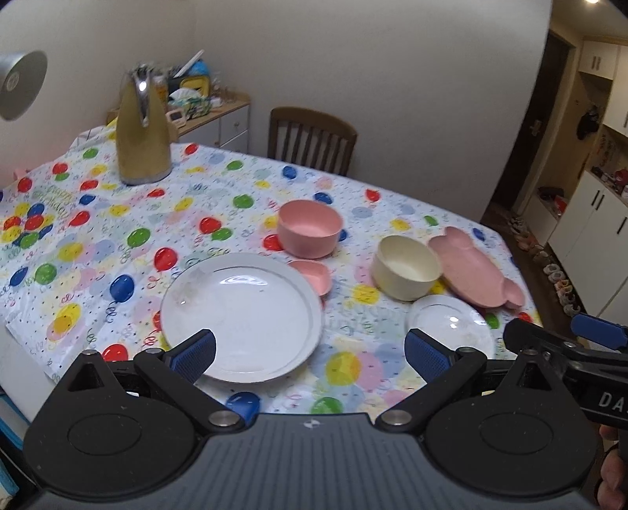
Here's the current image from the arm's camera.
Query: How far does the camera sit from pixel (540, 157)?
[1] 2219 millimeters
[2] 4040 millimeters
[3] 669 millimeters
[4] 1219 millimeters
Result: [1]
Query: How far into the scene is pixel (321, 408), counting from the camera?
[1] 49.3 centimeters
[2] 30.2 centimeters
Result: [2]
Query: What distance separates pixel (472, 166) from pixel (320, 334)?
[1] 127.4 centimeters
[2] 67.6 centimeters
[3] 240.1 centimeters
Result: [1]
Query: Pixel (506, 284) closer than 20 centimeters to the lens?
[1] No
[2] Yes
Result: [1]
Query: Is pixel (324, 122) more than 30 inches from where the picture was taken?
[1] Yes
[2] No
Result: [1]
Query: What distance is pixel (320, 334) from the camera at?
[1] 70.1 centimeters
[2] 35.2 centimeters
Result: [2]
